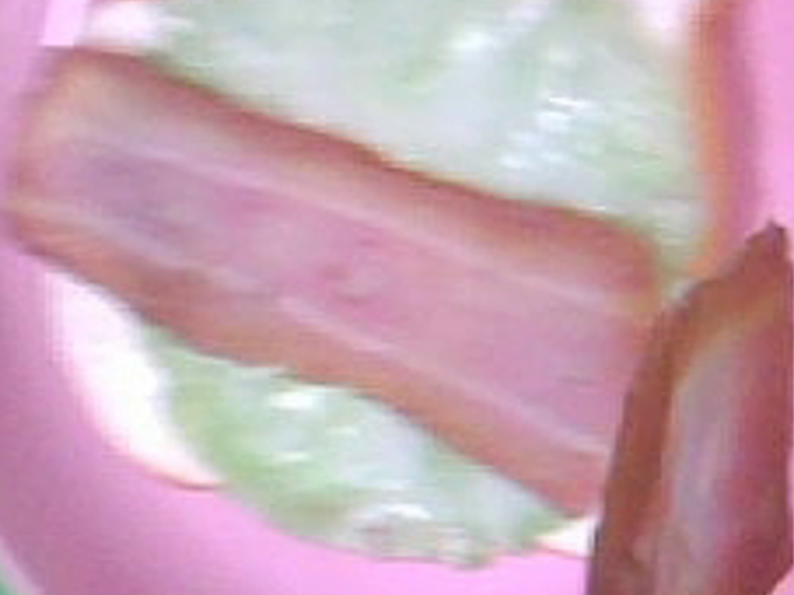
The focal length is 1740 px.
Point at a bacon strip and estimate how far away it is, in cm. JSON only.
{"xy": [264, 236], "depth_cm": 30.3}
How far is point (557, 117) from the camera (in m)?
0.28
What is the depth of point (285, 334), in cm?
30.4
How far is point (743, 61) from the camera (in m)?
0.30
